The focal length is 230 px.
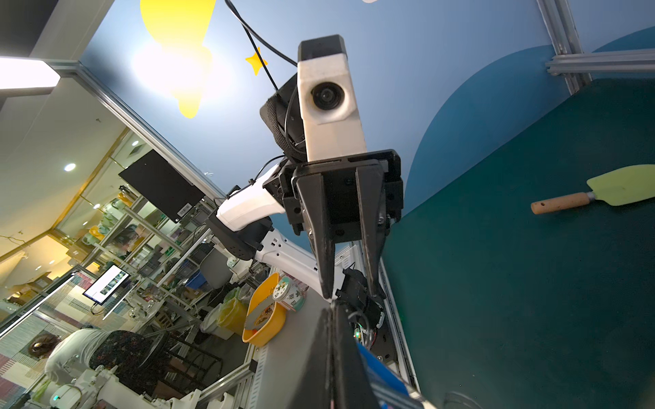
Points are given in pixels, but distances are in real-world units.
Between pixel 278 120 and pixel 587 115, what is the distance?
74.2 centimetres

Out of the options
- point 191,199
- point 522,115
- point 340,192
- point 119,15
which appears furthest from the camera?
point 191,199

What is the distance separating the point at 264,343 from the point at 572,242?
852 mm

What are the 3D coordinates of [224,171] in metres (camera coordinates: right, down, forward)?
(-0.340, -0.046, 0.745)

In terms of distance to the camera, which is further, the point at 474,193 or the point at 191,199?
the point at 191,199

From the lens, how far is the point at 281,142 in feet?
0.803

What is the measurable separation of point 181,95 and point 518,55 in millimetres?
945

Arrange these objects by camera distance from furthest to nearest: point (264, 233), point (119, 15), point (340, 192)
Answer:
point (119, 15) > point (264, 233) > point (340, 192)

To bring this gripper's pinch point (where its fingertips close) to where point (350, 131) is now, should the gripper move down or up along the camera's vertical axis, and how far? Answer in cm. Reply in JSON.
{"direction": "up", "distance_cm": 8.7}

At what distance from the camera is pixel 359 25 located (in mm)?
595

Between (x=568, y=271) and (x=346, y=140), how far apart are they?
0.464m

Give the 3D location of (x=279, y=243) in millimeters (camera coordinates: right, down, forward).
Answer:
(-109, 114, 494)

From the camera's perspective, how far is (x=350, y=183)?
0.167 m

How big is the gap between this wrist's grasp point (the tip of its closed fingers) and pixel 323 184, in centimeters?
8.5

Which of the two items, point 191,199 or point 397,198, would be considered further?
point 191,199

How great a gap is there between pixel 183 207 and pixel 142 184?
14.1cm

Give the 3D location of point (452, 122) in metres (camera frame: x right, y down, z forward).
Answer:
(0.366, -0.177, 0.686)

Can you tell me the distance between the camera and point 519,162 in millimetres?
591

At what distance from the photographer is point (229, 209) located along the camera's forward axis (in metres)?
0.408

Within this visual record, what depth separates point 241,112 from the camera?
0.674 meters

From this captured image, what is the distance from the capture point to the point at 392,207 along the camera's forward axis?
18.7cm

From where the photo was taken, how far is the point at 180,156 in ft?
2.348

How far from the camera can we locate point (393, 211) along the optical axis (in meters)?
0.189

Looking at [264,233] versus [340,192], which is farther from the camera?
[264,233]

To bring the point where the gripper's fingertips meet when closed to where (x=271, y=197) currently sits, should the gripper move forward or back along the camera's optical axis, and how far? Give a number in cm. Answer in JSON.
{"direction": "forward", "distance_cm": 23.8}

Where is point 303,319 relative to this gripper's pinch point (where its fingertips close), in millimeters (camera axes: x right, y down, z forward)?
(-86, 355, 650)

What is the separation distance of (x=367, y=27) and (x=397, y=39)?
8.6 cm
